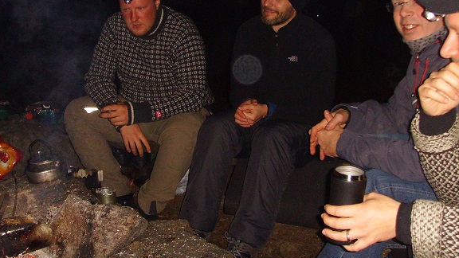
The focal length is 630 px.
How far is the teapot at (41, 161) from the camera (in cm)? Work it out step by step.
Edges: (40, 139), (40, 183)
Physical span ≈ 18.8 cm
Apparent span = 183 − 139 = 44 px
Distance = focal length × physical span ÷ apparent span = 630 × 18.8 ÷ 44 = 269.2 cm
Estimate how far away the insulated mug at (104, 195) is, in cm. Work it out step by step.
Edges: (95, 195), (115, 195)
Physical span ≈ 7.5 cm
Apparent span = 115 − 95 = 20 px
Distance = focal length × physical span ÷ apparent span = 630 × 7.5 ÷ 20 = 236.2 cm
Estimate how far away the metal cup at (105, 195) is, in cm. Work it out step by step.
Edges: (95, 195), (115, 195)
Physical span ≈ 7.5 cm
Apparent span = 115 − 95 = 20 px
Distance = focal length × physical span ÷ apparent span = 630 × 7.5 ÷ 20 = 236.2 cm
